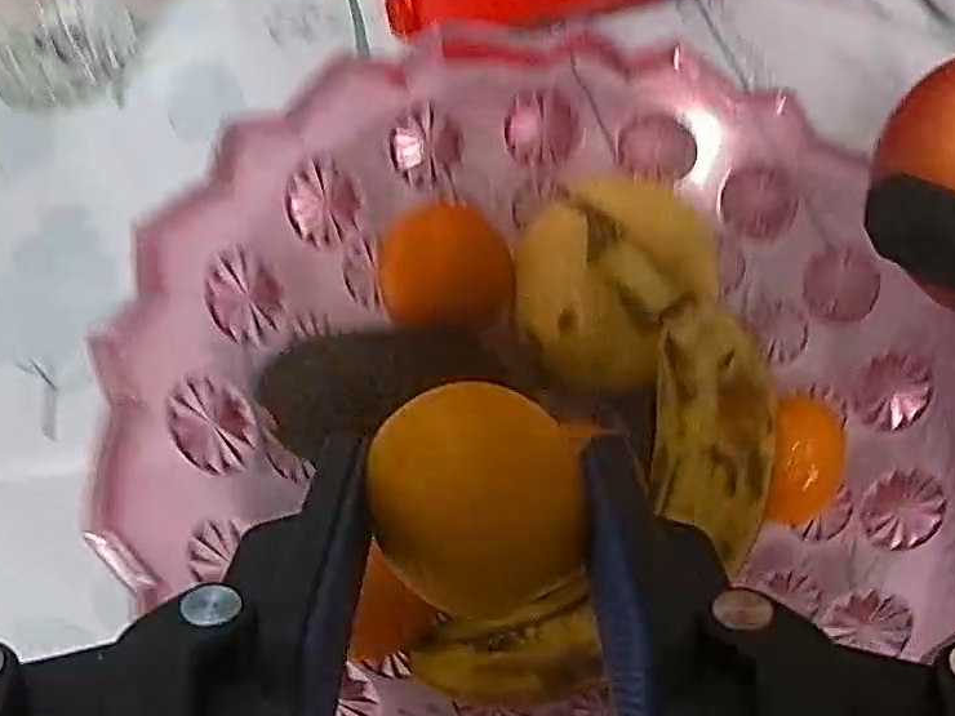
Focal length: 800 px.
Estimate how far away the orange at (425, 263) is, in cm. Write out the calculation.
True span ≈ 4.1 cm
Endpoints: (378, 263), (511, 263)
Span in pixels = 511 - 378 = 133 px
Depth = focal length × true span / span in pixels = 800 × 4.1 / 133 = 24.7 cm
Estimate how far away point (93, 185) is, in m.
0.308
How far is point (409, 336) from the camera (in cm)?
22.1
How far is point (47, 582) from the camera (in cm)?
22.2
